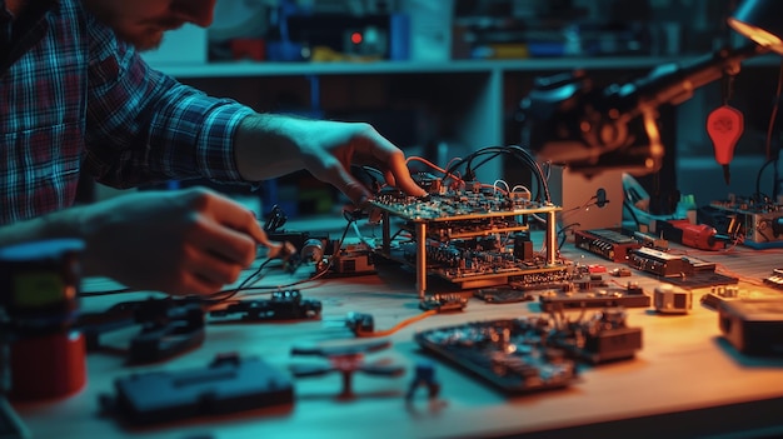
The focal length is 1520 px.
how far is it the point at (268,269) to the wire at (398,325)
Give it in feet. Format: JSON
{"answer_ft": 0.9}
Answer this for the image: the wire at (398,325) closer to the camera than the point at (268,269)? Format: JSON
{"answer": true}
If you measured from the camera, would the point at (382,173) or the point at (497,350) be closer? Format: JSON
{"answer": "point at (497,350)"}
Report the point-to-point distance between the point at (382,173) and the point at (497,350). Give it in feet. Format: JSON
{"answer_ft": 1.3}
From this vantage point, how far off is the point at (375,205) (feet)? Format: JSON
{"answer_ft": 5.2}
